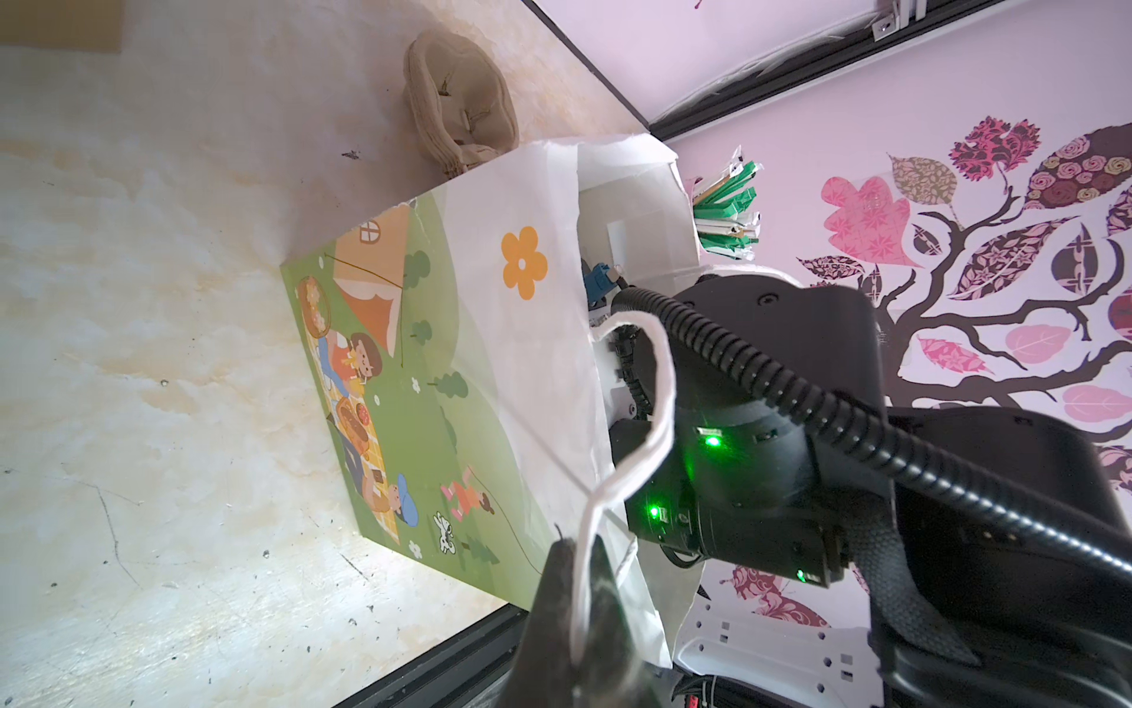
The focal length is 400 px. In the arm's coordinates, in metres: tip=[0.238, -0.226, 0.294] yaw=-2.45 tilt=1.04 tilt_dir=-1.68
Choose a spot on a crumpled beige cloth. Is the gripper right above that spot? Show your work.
Crumpled beige cloth: at (458, 104)
Where the gripper would land: (242, 469)
Offset right in the picture ~ 0.128 m
Offset up in the picture ~ 0.322 m
Picture right, in the arm's axes = (cos(yaw), sin(yaw)) = (cos(-2.45), sin(-2.45)) = (-0.770, -0.638)
Picture up, in the arm's axes = (-sin(yaw), cos(yaw)) = (0.638, -0.770)
Move = offset right * picture right + offset up * picture up = 0.128 * (-0.770, -0.638) + 0.322 * (0.638, -0.770) = (0.107, -0.330) m
Goal = tip + move = (0.238, -0.226) + (0.107, -0.330) = (0.345, -0.556) m
Distance to move = sqrt(0.107**2 + (-0.330)**2) = 0.347 m
Lined up (within 0.02 m)? 0.347 >= 0.02, so no
